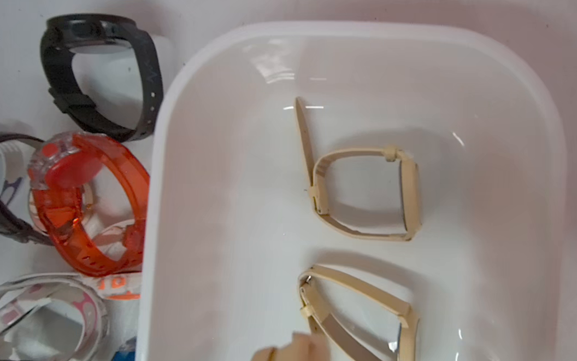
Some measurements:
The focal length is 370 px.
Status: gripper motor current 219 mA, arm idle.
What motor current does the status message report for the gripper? 219 mA
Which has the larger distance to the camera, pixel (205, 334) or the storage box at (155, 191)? Pixel (205, 334).
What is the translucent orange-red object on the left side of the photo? A wristwatch
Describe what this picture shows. Two beige watches lie in a white plastic tray, with several other watches, including black and orange-red ones, on the white surface to its left.
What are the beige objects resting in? A white plastic tray
